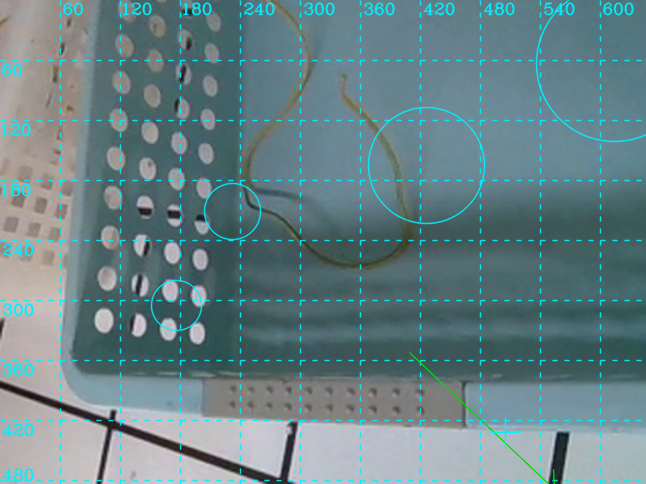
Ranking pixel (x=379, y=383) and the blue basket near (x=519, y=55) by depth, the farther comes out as the blue basket near (x=519, y=55).
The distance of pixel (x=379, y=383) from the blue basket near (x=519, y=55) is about 14 cm.
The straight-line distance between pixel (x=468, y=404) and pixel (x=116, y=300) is 14 cm.
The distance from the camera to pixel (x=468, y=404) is 19 cm.
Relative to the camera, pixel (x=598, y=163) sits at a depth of 26 cm.
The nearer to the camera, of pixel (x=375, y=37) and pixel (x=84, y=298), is pixel (x=84, y=298).
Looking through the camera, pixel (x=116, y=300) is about 28 cm away.
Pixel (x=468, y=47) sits 30 cm from the camera.
